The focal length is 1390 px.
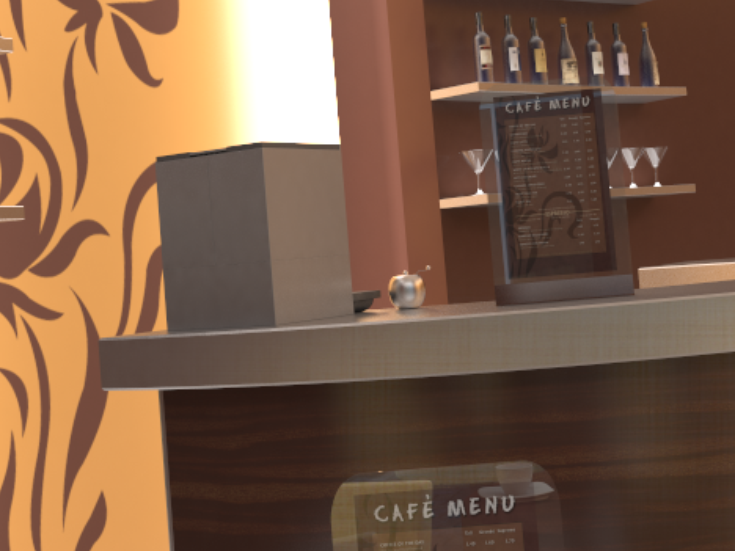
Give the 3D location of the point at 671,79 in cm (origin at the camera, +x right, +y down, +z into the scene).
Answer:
(138, -89, 624)

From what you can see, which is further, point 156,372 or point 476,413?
point 156,372

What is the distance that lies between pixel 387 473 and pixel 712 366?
4.10 ft

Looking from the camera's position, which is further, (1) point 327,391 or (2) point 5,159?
(2) point 5,159

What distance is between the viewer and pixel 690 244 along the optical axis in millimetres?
6264

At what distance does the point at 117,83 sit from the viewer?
16.8 ft

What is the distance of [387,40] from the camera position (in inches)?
253

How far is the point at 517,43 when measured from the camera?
546cm

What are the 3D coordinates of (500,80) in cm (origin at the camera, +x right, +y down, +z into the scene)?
(54, -79, 562)

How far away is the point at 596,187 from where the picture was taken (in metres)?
2.58

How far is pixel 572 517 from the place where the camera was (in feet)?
7.85

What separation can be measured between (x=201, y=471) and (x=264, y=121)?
3270 millimetres

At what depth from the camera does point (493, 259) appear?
2596 mm

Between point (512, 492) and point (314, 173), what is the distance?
149 cm

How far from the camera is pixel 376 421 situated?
96.6 inches

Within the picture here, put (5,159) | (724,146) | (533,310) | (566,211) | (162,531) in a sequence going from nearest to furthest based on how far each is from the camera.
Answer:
1. (533,310)
2. (566,211)
3. (5,159)
4. (162,531)
5. (724,146)

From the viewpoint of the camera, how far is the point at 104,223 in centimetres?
505

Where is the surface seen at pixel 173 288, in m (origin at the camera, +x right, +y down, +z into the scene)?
(-0.37, 0.02, 2.72)

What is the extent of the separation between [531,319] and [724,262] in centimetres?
224

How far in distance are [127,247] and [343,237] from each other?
8.20 ft

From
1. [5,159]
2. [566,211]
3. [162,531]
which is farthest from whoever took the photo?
[162,531]

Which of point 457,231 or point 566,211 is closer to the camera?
point 566,211

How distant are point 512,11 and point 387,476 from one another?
4620 millimetres
